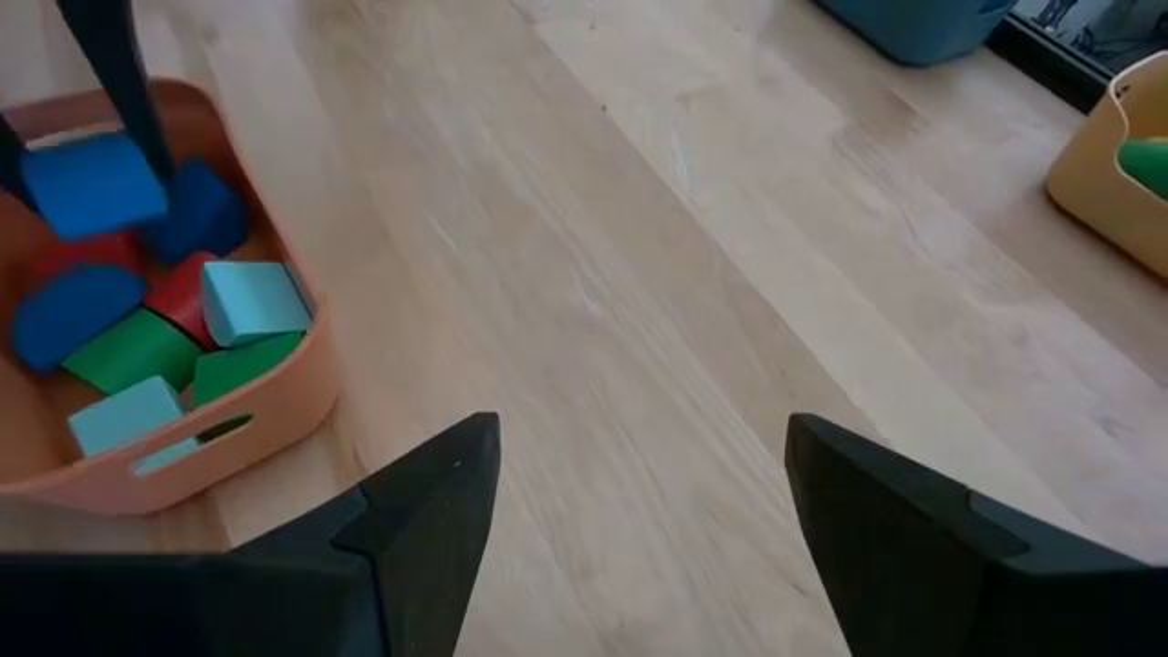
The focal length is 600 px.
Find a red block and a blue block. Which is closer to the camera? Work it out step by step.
Red block: at (115, 254), depth ≈ 22.1 cm
Blue block: at (95, 188), depth ≈ 18.1 cm
Depths: 18.1 < 22.1
Answer: blue block
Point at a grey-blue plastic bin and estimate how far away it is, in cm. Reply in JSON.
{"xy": [922, 30], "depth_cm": 37.4}
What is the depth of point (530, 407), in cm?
23.4
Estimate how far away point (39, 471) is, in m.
0.186
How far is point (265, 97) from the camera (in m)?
0.319
